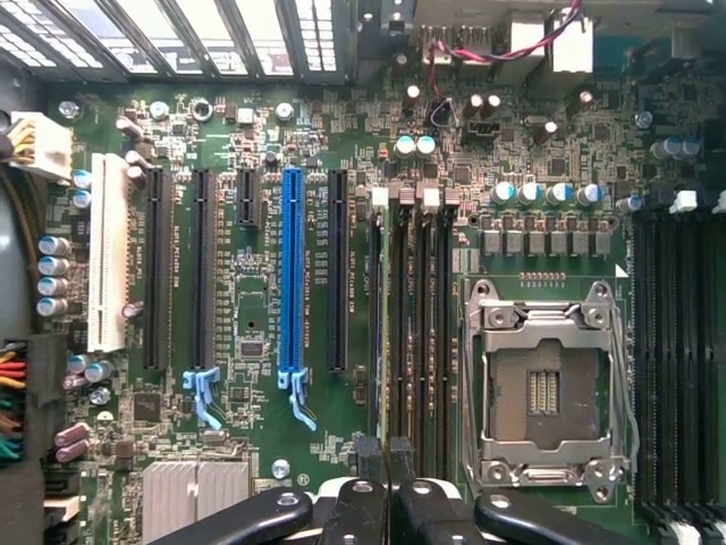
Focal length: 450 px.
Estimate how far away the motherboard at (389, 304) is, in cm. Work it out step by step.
Actual size ≈ 29.8 cm
Edge pixels: (39, 306), (684, 304)
Size in pixels = √((684 − 39)² + (306 − 304)²) = 645 px
Depth = focal length × actual size ÷ size in pixels = 450 × 29.8 ÷ 645 = 20.8 cm
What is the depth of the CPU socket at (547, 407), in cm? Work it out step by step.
Actual size ≈ 8.4 cm
Edge pixels: (547, 301), (547, 485)
Size in pixels = 485 − 301 = 184 px
Depth = focal length × actual size ÷ size in pixels = 450 × 8.4 ÷ 184 = 20.5 cm
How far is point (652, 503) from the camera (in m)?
0.205
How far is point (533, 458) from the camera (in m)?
0.204
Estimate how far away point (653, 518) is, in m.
0.200
